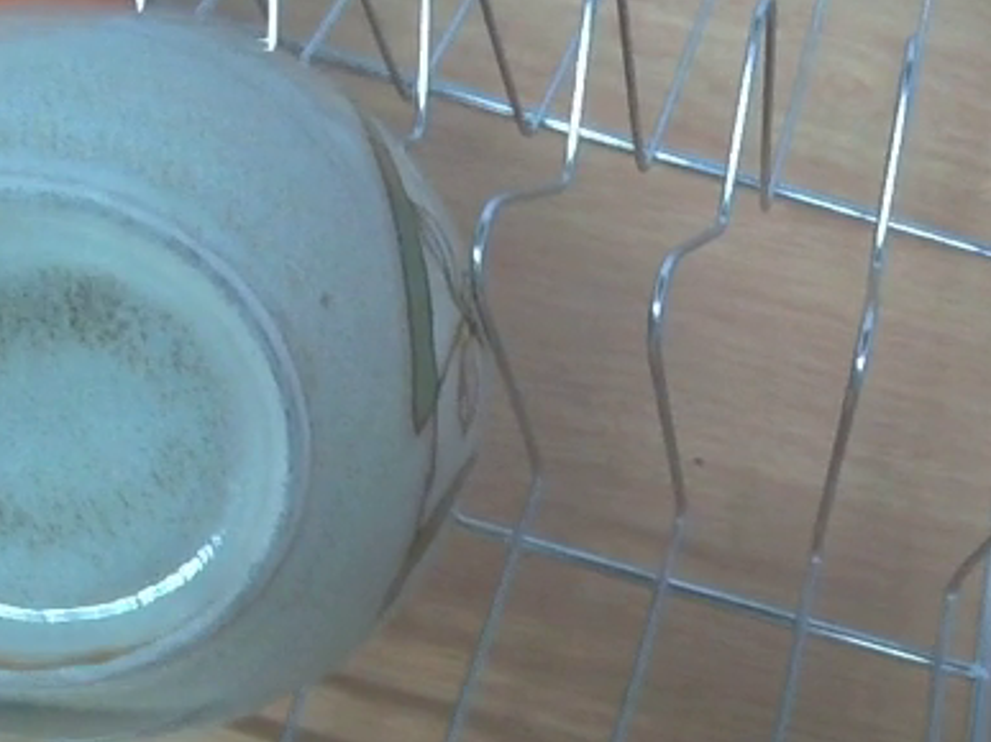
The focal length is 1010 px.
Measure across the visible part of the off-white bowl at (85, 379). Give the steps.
True size ≈ 9.5 cm
Edge pixels: (154, 14), (154, 733)
Apparent size = 733 - 14 = 719 px
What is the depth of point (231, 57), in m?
0.133
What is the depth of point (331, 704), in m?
0.214
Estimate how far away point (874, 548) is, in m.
0.244
